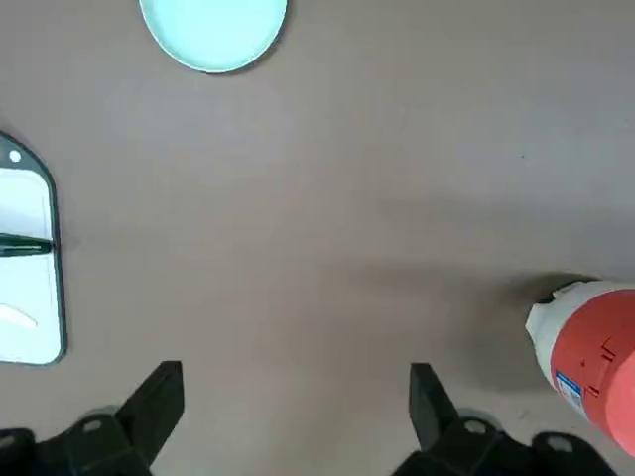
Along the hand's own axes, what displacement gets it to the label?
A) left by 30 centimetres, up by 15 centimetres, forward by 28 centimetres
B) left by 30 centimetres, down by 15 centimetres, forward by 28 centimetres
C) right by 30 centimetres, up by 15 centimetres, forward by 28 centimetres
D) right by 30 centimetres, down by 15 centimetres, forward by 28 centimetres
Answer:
D
